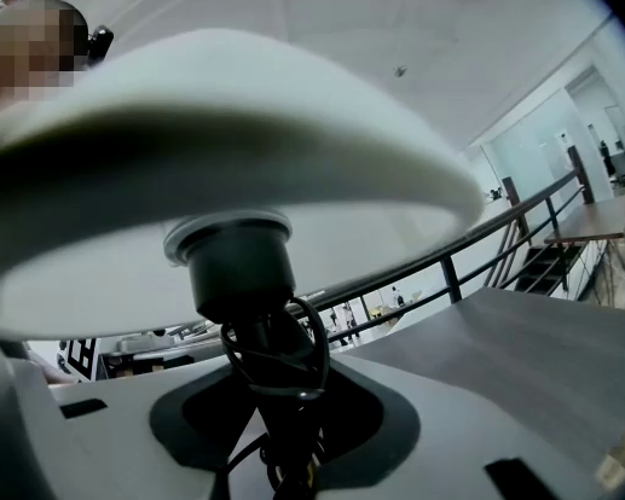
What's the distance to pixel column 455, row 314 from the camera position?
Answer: 70.3 cm or so.
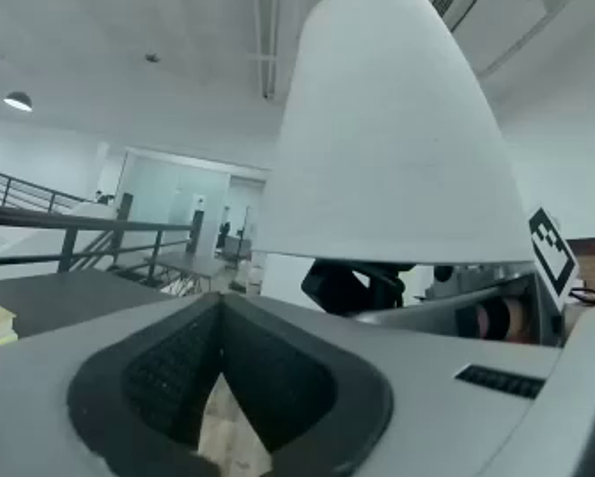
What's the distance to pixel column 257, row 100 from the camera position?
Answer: 423.2 cm or so.
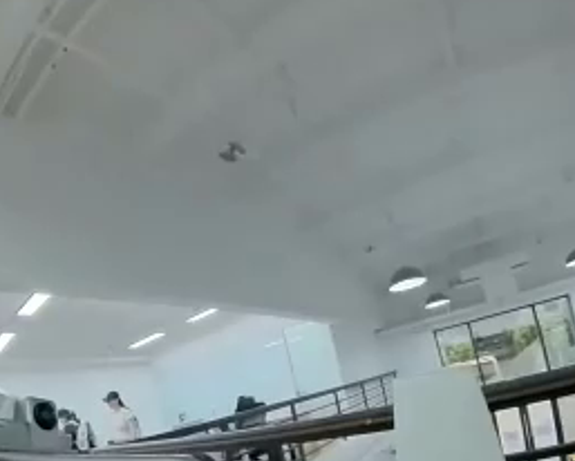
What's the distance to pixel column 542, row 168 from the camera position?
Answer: 438.3 cm or so.
